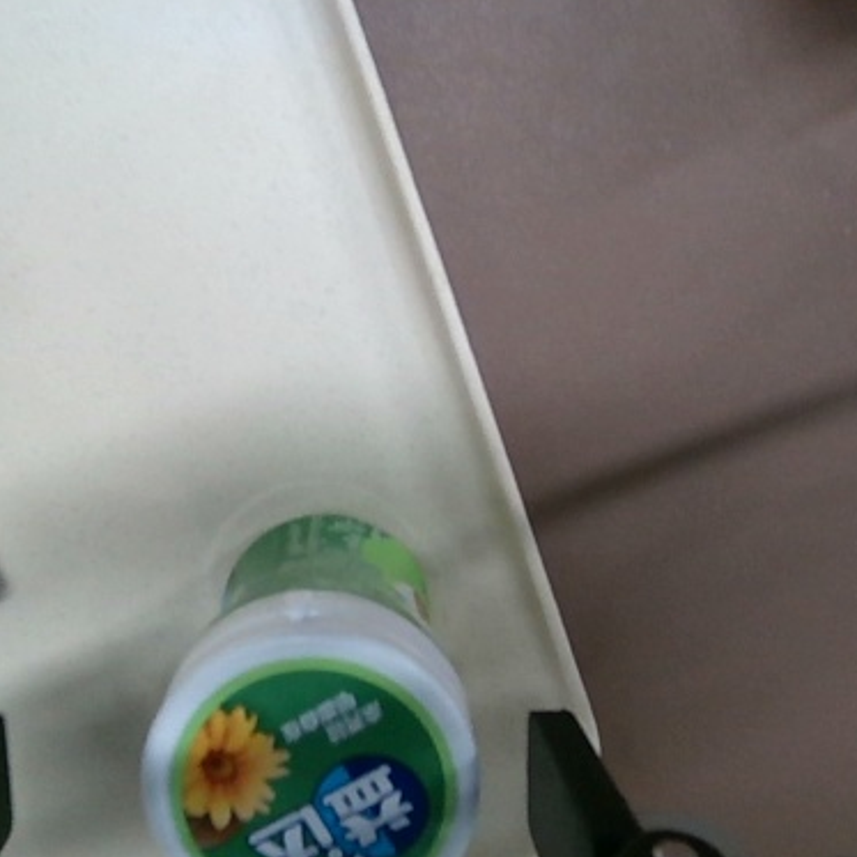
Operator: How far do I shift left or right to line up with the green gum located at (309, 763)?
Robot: right 0.6 cm
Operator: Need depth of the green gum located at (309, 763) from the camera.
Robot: 14.0 cm
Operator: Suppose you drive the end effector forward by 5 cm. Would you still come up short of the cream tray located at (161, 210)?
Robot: yes
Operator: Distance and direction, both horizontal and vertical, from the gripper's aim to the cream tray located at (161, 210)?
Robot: left 3.1 cm, then up 9.4 cm
